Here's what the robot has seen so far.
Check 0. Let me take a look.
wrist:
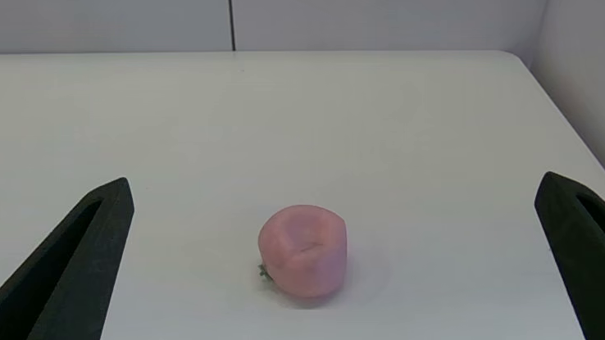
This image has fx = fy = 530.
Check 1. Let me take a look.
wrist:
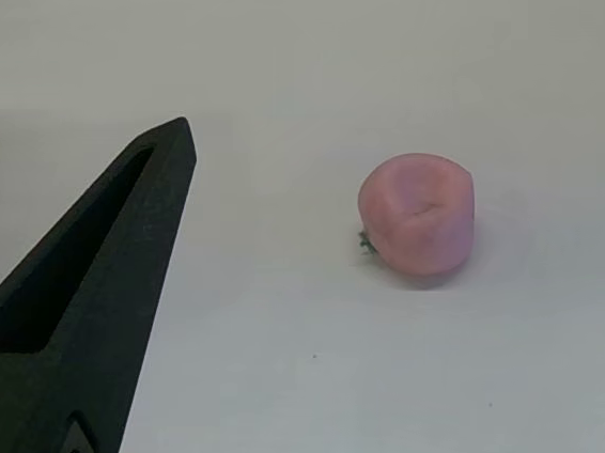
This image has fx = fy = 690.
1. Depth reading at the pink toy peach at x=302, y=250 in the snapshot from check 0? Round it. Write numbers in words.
thirty-four centimetres
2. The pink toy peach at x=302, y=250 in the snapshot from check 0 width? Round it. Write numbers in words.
six centimetres
